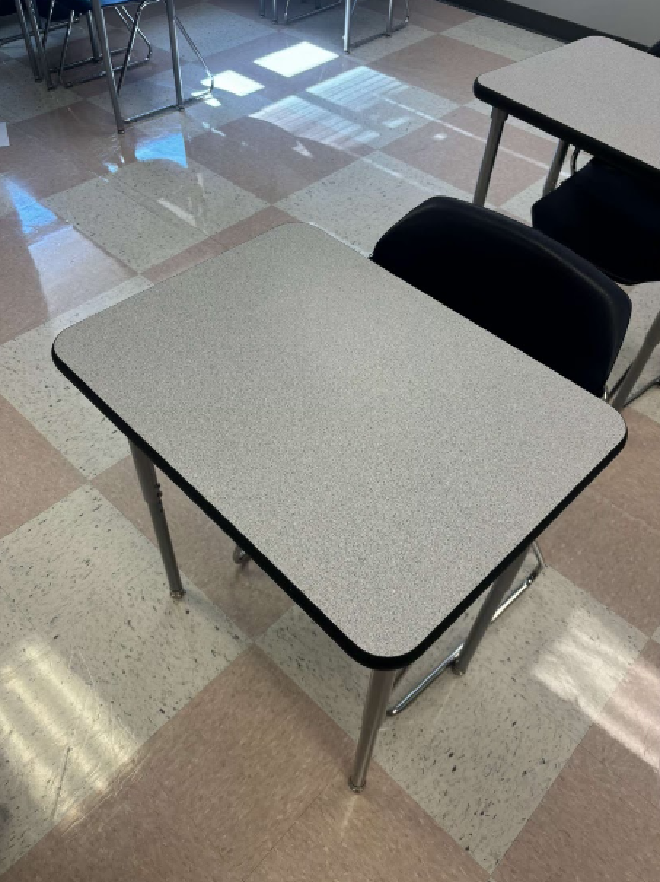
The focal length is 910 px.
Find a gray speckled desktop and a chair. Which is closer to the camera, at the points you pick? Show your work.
Gray speckled desktop: pixel (343, 430), depth ≈ 111.0 cm
Chair: pixel (512, 311), depth ≈ 132.5 cm
Compare the depths: 111.0 < 132.5
Closer: gray speckled desktop
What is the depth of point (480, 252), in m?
1.31
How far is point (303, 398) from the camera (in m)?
1.14
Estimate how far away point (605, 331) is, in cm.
124.1
